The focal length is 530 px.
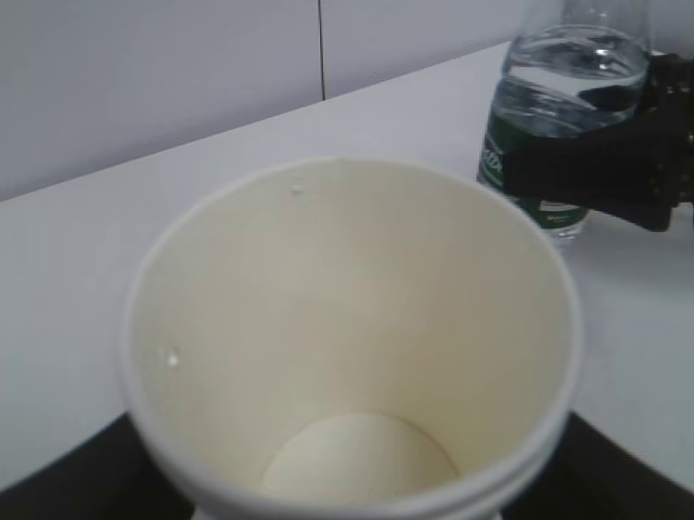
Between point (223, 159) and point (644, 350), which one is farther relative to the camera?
point (223, 159)

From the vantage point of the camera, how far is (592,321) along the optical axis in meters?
0.282

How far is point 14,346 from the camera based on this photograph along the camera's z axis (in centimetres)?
23.9

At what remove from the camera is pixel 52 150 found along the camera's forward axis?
1.190 feet

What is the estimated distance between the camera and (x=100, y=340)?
0.808ft

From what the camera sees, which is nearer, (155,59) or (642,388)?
(642,388)

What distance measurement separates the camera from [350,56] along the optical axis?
0.493 m

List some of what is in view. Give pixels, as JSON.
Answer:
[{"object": "cup", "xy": [347, 326]}]

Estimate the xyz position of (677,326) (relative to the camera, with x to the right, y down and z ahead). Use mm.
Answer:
(172, 43, 283)

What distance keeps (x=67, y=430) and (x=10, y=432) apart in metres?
0.021

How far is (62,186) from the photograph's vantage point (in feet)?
1.129

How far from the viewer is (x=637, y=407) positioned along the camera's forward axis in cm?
23.9

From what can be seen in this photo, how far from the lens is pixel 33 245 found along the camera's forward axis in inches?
11.64

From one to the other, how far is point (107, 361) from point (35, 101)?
200 mm

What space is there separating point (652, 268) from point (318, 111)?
11.16 inches

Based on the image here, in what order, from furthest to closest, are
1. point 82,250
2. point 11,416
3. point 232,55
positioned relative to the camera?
point 232,55, point 82,250, point 11,416

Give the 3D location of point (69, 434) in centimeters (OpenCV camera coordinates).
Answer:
(-10.8, 7.3, 20.7)

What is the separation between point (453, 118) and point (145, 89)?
0.254 metres
